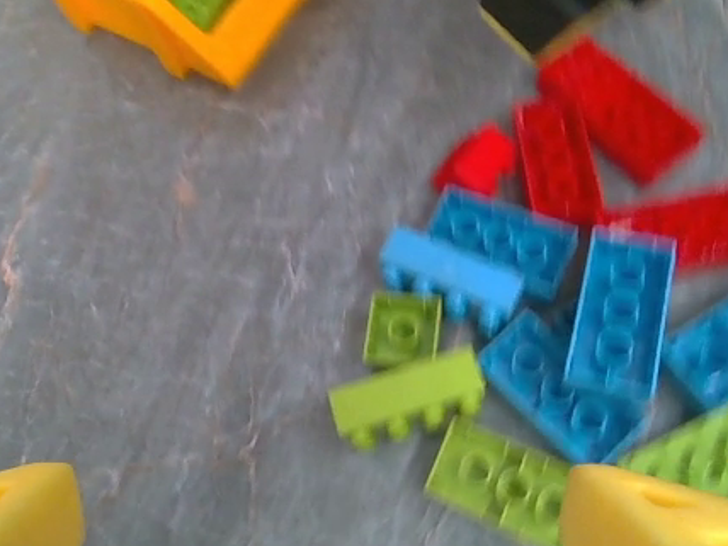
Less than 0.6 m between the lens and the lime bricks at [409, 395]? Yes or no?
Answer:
Yes.
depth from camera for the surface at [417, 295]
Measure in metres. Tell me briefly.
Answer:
Around 0.310 m.
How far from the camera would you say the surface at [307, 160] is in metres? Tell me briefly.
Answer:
Around 0.373 m.
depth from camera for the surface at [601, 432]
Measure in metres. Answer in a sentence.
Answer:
It's 0.279 m away.
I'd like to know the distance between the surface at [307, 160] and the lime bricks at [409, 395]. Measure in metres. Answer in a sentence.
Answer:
I'd say 0.153 m.
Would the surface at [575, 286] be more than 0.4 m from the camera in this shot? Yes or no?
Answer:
No.
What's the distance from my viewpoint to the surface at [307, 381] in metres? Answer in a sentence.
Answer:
It's roughly 0.324 m from the lens.
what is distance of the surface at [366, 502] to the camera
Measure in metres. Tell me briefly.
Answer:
0.300 m, roughly.
